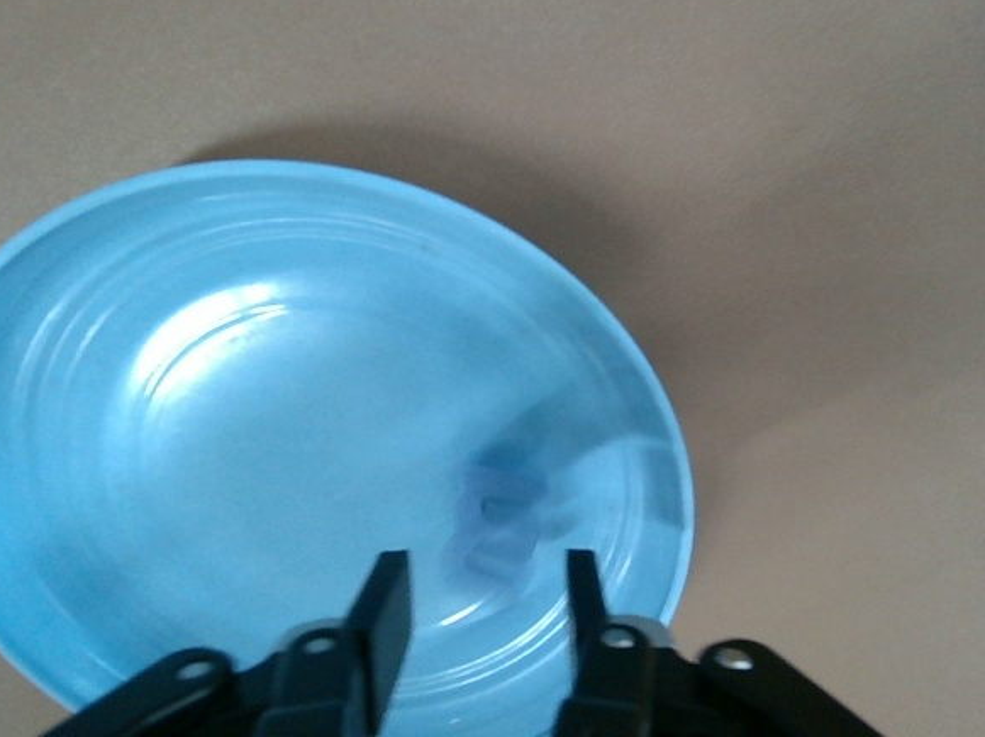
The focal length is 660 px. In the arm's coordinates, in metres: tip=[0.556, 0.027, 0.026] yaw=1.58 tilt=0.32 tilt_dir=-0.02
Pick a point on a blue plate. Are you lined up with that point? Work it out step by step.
Blue plate: at (265, 373)
Spot straight below the gripper: (493, 515)
Error right in the picture: about -0.059 m
Error up in the picture: about 0.047 m
Picture right, in the arm's axes = (cos(yaw), sin(yaw)) = (cos(1.58), sin(1.58)) = (-0.009, 1.000)
Picture up, in the arm's axes = (-sin(yaw), cos(yaw)) = (-1.000, -0.009)
Move = error right * picture right + error up * picture up = -0.059 * (-0.009, 1.000) + 0.047 * (-1.000, -0.009) = (-0.046, -0.059) m
Target = tip + move = (0.556, 0.027) + (-0.046, -0.059) = (0.510, -0.032) m
Length of the move = sqrt((-0.046)^2 + (-0.059)^2) = 0.075 m
Lined up (within 0.02 m)? 0.075 >= 0.02, so no
